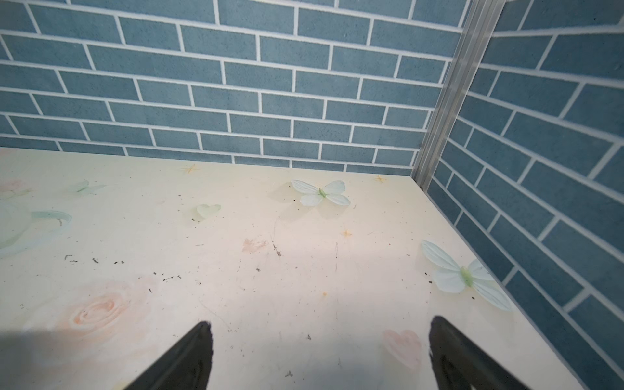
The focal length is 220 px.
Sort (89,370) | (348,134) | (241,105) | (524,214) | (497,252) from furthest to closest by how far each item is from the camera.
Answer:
(348,134) → (241,105) → (497,252) → (524,214) → (89,370)

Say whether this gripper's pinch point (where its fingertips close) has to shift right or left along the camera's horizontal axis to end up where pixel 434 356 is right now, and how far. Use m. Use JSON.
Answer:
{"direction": "right", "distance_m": 0.048}

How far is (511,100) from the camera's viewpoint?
1.067 ft

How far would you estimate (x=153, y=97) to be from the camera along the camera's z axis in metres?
0.409

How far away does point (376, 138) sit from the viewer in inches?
18.92

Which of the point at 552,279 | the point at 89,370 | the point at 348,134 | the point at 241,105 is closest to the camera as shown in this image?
the point at 89,370

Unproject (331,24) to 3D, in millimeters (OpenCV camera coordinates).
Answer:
(28, -277, 366)

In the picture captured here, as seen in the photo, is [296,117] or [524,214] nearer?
[524,214]

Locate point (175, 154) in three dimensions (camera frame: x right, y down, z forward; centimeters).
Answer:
(-29.9, -9.6, 47.0)

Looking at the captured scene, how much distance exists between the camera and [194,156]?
475 millimetres

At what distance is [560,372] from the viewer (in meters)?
0.204

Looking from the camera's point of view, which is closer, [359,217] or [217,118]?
[359,217]

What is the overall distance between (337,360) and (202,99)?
1.476ft

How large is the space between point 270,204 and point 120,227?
0.199 metres

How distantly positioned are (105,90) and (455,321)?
2.089 feet

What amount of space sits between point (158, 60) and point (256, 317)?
43.0 cm

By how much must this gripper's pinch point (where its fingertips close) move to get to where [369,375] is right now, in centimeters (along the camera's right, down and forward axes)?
(4.5, 8.6, 9.0)

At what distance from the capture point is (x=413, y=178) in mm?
529

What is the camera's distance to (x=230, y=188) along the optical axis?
389mm

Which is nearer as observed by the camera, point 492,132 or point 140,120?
point 492,132

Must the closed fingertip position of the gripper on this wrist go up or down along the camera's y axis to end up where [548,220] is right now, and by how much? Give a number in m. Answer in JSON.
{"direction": "up", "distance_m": 0.029}

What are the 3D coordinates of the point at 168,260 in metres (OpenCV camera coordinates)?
(-0.169, 0.063, 0.254)

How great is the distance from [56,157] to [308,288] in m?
0.523

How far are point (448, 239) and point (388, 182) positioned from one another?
0.165 m

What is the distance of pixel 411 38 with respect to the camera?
1.262ft

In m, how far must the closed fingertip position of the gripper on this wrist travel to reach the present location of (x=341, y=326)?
0.139

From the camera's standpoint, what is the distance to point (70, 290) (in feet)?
0.704
